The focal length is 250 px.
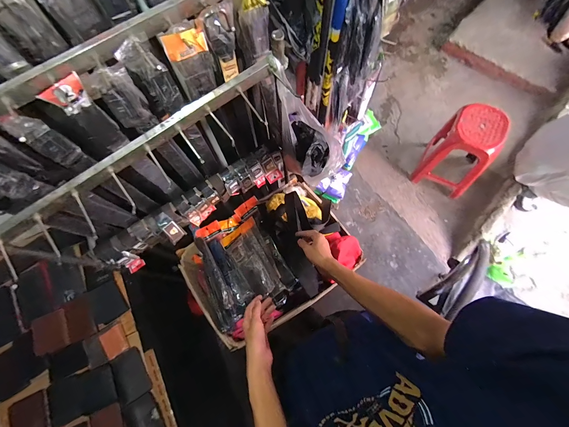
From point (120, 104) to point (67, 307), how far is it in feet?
2.554

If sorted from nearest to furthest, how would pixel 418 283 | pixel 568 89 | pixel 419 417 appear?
pixel 419 417 < pixel 418 283 < pixel 568 89

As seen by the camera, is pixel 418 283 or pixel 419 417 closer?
pixel 419 417

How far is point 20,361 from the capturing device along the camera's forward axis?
2.901 feet

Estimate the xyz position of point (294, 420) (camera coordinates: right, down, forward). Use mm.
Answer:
(32, 653, 802)

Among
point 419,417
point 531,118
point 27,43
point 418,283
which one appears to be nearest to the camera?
point 419,417

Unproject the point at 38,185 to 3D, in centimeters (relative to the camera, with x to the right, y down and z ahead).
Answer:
(-43.0, -4.9, 44.4)

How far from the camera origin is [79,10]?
43.6 centimetres

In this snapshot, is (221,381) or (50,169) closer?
(50,169)

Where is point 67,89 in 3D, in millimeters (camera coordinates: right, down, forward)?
(-348, -199, 409)

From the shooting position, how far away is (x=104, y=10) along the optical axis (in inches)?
17.72

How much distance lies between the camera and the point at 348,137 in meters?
1.215

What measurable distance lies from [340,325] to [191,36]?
0.928 meters

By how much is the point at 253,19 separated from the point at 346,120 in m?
0.766

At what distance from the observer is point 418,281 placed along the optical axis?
1.453 meters

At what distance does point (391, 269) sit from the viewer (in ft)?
4.937

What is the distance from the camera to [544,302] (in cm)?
150.8

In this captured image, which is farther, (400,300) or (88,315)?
(88,315)

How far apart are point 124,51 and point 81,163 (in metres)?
0.218

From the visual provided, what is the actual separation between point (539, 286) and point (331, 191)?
53.60 inches

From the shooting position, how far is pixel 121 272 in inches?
35.20

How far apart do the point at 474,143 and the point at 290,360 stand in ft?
4.783

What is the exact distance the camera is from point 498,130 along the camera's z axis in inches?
53.40
